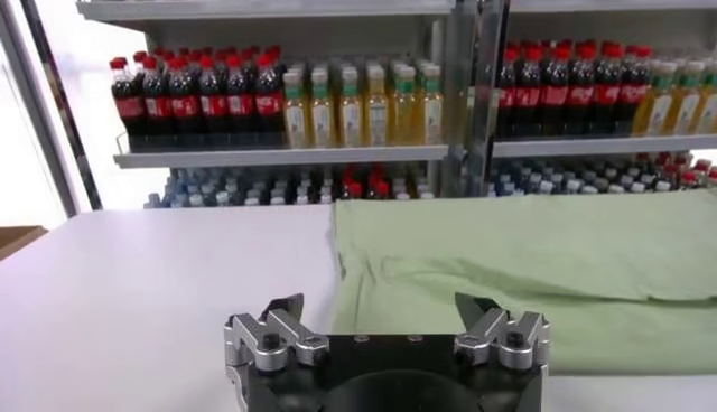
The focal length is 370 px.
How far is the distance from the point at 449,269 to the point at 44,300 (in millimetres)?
367

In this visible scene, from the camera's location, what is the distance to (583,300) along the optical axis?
1.030 feet

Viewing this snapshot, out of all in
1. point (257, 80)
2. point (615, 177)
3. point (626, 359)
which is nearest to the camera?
point (626, 359)

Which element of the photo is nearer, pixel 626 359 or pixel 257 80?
pixel 626 359

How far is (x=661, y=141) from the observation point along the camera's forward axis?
100.2 centimetres

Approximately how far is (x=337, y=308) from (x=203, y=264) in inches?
6.06

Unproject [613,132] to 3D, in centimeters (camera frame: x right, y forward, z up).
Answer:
(71.0, 102.8, 21.6)

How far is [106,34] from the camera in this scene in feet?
4.529

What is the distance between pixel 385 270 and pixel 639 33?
56.66 inches

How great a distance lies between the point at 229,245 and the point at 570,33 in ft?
4.355

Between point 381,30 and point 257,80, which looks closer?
point 257,80

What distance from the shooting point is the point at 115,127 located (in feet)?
5.083

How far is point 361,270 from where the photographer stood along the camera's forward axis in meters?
0.352

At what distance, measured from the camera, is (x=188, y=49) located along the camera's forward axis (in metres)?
1.184

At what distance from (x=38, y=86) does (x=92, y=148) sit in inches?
11.60

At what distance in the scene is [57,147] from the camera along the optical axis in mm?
1590

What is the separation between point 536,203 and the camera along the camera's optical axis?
48.3cm

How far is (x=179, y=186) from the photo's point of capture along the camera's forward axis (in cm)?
120.1

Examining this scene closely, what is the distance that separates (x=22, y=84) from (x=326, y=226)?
5.816 feet

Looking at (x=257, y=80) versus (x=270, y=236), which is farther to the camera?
(x=257, y=80)

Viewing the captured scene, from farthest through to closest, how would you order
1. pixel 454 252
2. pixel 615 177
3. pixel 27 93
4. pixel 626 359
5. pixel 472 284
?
1. pixel 27 93
2. pixel 615 177
3. pixel 454 252
4. pixel 472 284
5. pixel 626 359

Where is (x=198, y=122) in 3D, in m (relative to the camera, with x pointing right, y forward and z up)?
(-0.427, 0.961, 0.228)

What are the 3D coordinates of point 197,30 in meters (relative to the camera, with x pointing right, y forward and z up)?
(-0.519, 1.154, 0.564)
